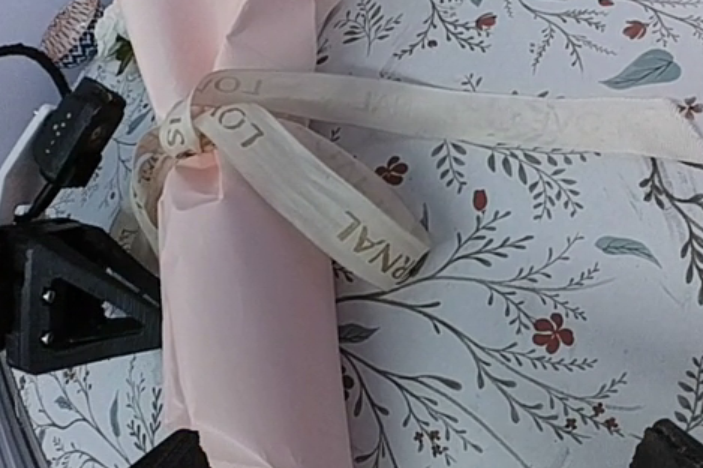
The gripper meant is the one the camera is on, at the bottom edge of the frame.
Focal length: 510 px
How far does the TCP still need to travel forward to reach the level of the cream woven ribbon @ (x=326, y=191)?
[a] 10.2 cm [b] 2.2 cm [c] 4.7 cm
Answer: a
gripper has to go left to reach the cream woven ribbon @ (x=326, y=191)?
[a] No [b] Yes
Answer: b
